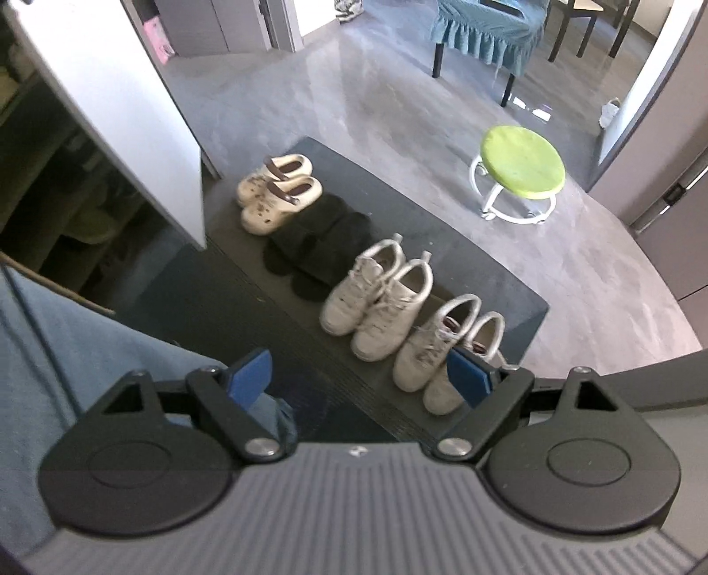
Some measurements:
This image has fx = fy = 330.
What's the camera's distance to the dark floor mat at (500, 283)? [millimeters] 861
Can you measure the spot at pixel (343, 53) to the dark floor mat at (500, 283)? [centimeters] 132.8
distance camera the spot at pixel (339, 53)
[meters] 1.350
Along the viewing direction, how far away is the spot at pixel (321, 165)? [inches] 40.7
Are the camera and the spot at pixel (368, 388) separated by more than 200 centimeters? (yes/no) no
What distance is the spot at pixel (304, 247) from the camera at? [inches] 34.3
